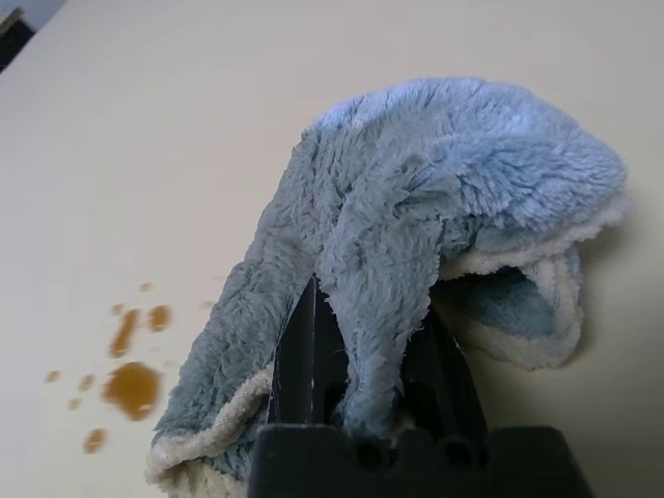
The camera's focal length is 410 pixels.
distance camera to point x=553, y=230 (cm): 9.2
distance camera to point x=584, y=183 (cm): 8.8
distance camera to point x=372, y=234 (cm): 9.0
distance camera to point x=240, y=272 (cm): 11.5
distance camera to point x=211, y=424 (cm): 10.4
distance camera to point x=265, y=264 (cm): 11.4
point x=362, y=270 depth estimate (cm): 8.8
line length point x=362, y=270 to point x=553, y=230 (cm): 4.5
